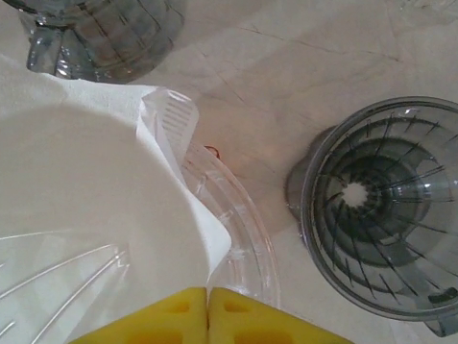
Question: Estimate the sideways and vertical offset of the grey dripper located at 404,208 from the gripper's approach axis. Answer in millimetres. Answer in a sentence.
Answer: The alignment correction needed for the grey dripper located at 404,208 in the gripper frame is 124 mm to the right and 52 mm down.

